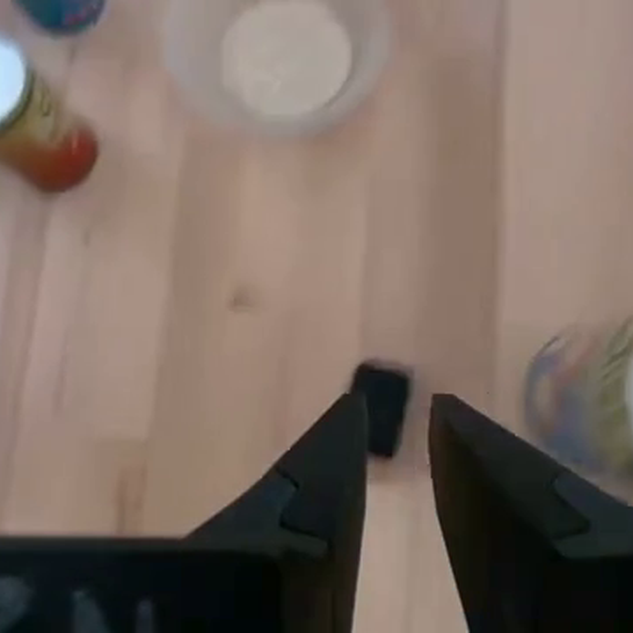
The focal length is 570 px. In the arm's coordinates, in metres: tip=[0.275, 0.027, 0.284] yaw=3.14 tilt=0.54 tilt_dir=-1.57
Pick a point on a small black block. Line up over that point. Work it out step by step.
Small black block: pixel (382, 405)
Where the gripper would land: (360, 415)
Offset right in the image: about 0.014 m
Offset up in the image: about 0.007 m
Image right, in the arm's axes = (cos(yaw), sin(yaw)) = (cos(3.14), sin(3.14)) = (-1.000, 0.002)
Image up, in the arm's axes = (-sin(yaw), cos(yaw)) = (-0.002, -1.000)
Move = offset right * image right + offset up * image up = 0.014 * (-1.000, 0.002) + 0.007 * (-0.002, -1.000) = (-0.014, -0.007) m
New position = tip + move = (0.275, 0.027) + (-0.014, -0.007) = (0.261, 0.020) m
Length of the move = sqrt((-0.014)^2 + (-0.007)^2) = 0.016 m
Lined up to begin with (within 0.02 m)? 0.016 < 0.02, so yes
